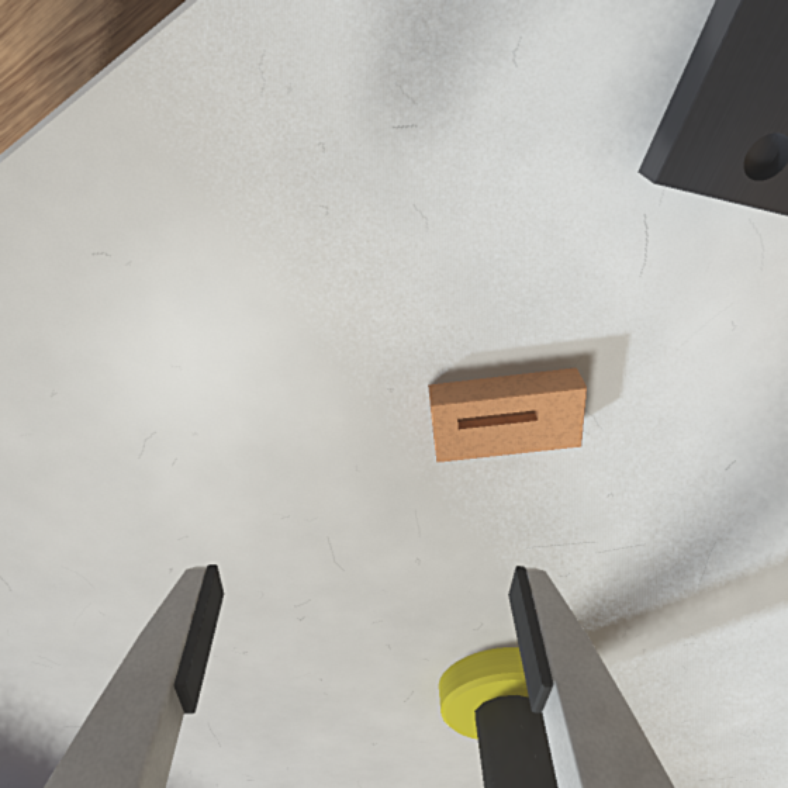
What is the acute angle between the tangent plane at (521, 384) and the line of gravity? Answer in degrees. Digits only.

0

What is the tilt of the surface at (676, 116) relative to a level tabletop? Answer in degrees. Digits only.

90

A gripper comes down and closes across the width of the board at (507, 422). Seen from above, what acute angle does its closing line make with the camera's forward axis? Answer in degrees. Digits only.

7

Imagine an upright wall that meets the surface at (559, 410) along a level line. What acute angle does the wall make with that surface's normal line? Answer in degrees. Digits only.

0

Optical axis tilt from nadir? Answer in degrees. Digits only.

36

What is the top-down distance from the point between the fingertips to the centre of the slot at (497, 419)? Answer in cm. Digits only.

7

